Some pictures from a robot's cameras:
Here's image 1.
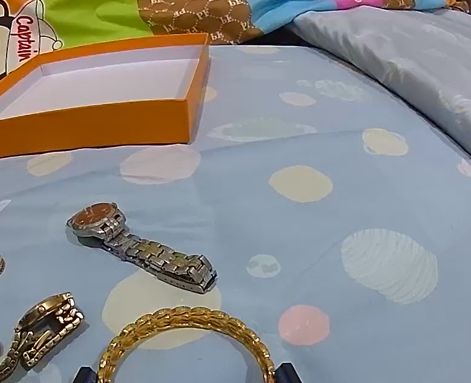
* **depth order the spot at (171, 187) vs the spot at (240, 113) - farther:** The spot at (240, 113).
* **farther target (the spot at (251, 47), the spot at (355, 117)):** The spot at (251, 47).
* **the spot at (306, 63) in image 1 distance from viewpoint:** 40.6 centimetres.
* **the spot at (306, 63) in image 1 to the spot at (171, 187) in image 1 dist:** 27.1 centimetres.
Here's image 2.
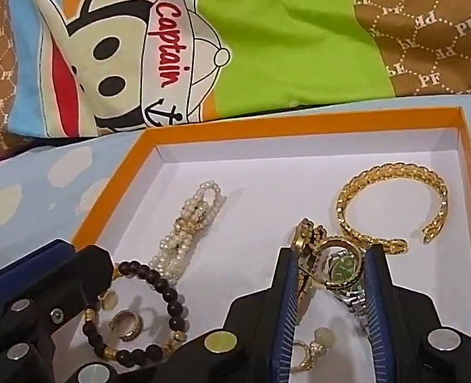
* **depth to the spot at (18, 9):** 41.4 centimetres.
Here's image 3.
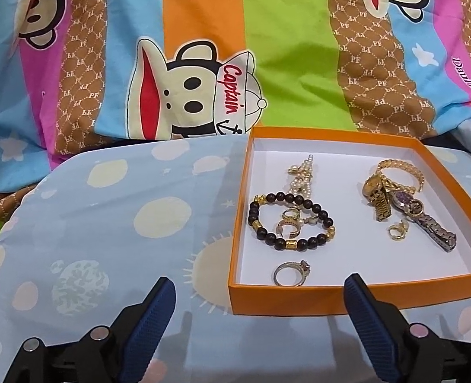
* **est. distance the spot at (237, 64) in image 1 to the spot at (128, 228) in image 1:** 27.4 centimetres.
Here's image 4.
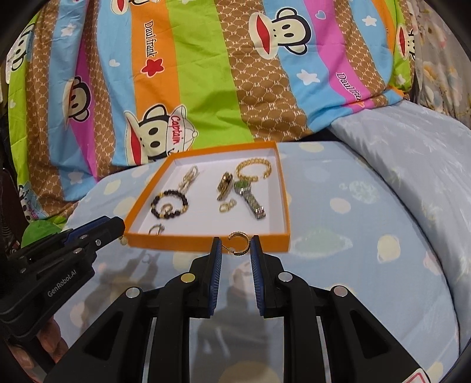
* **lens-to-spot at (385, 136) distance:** 26.0 centimetres.
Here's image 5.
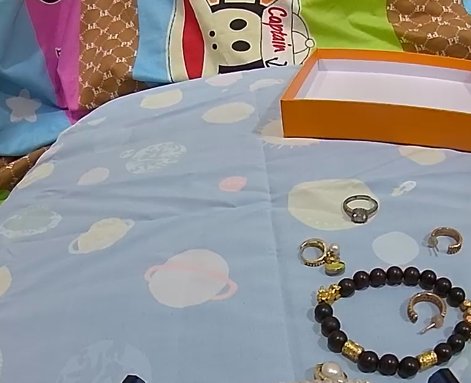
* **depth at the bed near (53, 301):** 19.4 centimetres.
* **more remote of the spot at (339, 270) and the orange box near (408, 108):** The orange box near (408, 108).
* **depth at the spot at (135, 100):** 46.6 centimetres.
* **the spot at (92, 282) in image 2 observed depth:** 15.4 centimetres.
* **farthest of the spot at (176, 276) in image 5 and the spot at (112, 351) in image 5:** The spot at (176, 276) in image 5.
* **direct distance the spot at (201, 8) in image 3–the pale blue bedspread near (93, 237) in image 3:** 37.1 centimetres.
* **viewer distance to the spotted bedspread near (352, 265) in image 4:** 15.0 centimetres.
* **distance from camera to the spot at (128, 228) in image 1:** 18.3 centimetres.
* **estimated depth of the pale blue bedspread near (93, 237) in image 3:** 20.6 centimetres.
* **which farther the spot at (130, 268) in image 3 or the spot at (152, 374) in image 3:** The spot at (130, 268) in image 3.
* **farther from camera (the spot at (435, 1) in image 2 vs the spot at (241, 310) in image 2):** The spot at (435, 1) in image 2.
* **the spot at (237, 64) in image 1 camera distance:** 39.8 centimetres.
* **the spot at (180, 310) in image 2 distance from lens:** 20.2 centimetres.
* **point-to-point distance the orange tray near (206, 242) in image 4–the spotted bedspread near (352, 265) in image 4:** 15.5 centimetres.
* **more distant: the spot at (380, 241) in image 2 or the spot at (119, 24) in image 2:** The spot at (119, 24) in image 2.
